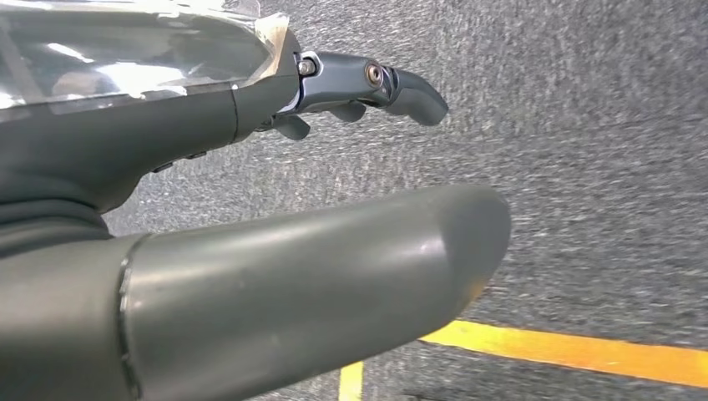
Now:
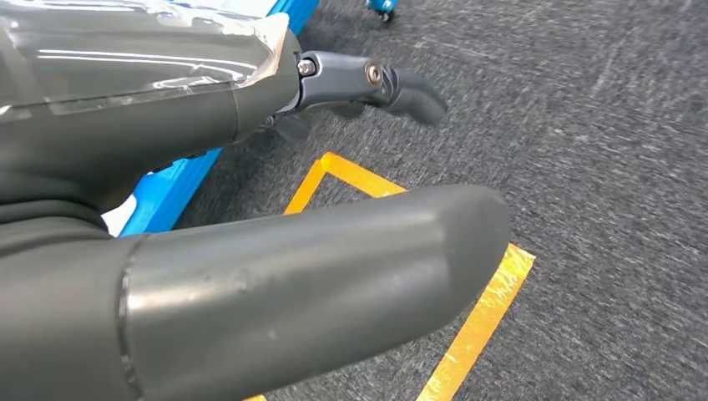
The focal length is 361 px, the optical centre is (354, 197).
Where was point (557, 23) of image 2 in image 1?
out of view
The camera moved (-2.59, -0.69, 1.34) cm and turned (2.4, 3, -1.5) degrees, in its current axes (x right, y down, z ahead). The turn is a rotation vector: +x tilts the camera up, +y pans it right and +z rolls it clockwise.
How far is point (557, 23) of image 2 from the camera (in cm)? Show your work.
Same point in image 1: out of view, so can't triangulate
Depth ≈ 42.5 cm
